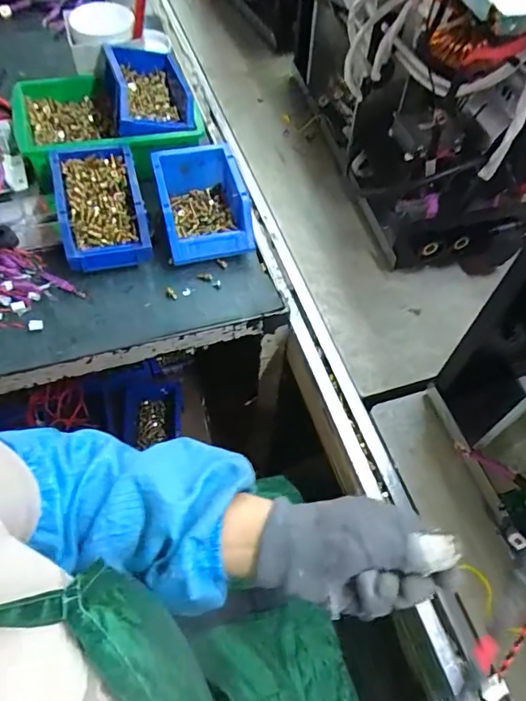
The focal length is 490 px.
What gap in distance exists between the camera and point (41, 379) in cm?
55.9

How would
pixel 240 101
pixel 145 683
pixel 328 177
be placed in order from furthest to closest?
pixel 240 101 → pixel 328 177 → pixel 145 683

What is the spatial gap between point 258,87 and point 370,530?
892 mm

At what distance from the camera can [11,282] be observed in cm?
57.9

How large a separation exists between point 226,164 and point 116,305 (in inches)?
9.66

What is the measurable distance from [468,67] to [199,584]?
570mm

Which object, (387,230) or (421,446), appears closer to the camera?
(421,446)

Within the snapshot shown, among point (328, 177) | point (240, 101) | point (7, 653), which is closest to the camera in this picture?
point (7, 653)

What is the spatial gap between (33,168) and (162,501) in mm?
527

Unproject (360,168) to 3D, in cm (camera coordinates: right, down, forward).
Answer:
(14.7, -27.4, 73.3)

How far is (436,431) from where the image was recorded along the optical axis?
0.55 metres

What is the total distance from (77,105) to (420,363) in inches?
24.31

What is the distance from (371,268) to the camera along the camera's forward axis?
2.201 feet

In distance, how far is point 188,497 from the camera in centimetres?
34.7

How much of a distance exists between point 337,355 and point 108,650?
0.42 metres

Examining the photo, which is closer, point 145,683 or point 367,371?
point 145,683

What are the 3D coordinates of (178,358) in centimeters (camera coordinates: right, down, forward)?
(-16.8, 1.5, 96.9)

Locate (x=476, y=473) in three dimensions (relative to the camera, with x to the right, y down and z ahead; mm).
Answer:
(218, 125, 498)

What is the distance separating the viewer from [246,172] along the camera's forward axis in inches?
31.31

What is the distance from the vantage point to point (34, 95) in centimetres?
71.9

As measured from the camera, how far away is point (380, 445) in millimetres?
542

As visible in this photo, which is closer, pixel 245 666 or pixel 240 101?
pixel 245 666

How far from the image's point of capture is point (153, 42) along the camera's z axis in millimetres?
936
